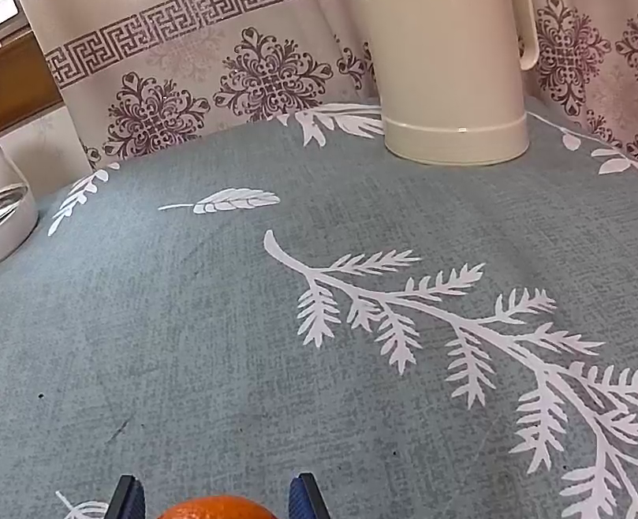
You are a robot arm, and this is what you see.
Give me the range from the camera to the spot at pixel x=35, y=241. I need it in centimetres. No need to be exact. 42 centimetres
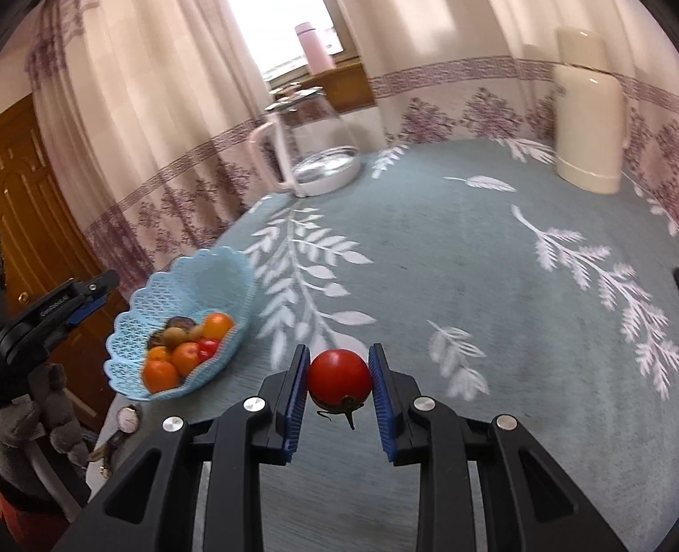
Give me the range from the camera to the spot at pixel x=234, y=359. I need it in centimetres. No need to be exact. 26 centimetres
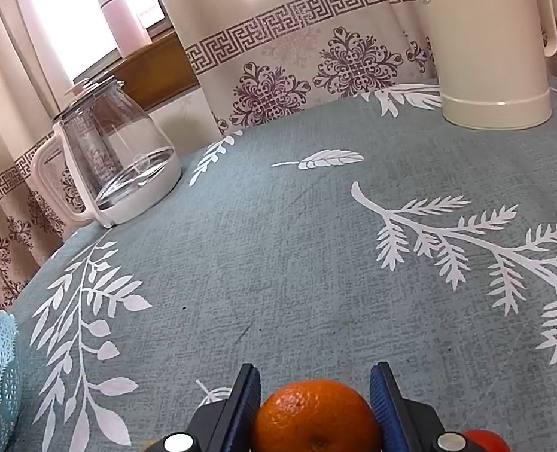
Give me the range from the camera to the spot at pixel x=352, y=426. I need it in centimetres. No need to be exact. 8 centimetres
